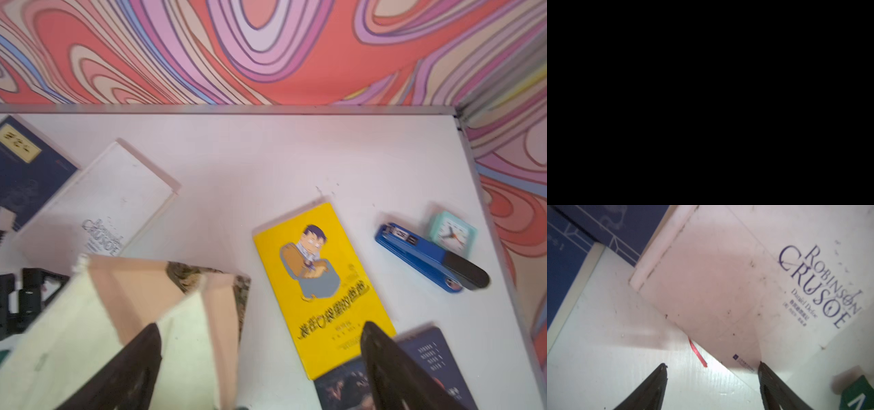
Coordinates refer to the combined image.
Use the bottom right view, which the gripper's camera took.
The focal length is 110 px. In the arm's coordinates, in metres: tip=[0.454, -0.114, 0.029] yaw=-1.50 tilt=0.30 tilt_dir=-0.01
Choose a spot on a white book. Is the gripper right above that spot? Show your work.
White book: pixel (724, 284)
Where the gripper would land: (710, 356)
Error right in the picture ≈ 0.010 m
Error up in the picture ≈ 0.065 m
Picture right, in the arm's axes = (cos(yaw), sin(yaw)) = (cos(-1.50), sin(-1.50)) = (0.071, -0.997)
Picture up, in the arm's axes = (-sin(yaw), cos(yaw)) = (0.997, 0.071)
Move = error right · picture right + error up · picture up = 0.010 · (0.071, -0.997) + 0.065 · (0.997, 0.071) = (0.066, -0.005) m
Goal = tip + move = (0.454, -0.114) + (0.066, -0.005) = (0.520, -0.119) m
Length of the move = √(0.066² + (-0.005)²) = 0.066 m
Lined up (within 0.02 m)? 0.066 ≥ 0.02, so no
